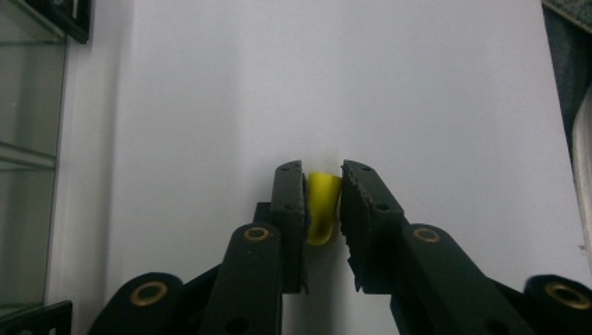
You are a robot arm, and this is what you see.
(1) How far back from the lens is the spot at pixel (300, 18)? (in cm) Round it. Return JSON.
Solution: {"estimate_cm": 13}
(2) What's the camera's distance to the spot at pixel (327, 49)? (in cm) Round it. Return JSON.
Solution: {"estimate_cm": 12}
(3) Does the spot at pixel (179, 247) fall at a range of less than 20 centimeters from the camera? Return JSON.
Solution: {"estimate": true}
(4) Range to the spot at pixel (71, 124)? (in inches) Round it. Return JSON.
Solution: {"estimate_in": 4}
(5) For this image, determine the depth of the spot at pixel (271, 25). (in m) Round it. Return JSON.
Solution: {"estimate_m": 0.12}
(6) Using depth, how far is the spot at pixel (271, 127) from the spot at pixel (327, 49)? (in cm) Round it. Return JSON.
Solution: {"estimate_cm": 4}
